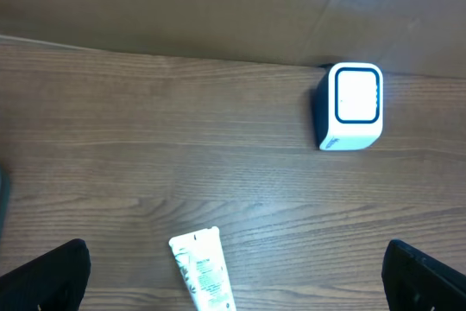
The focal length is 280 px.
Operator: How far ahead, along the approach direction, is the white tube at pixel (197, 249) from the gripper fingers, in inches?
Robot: 8.5 in
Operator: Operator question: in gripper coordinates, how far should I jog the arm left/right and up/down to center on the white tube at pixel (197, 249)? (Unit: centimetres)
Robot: 4.8 cm to the left, 20.8 cm down
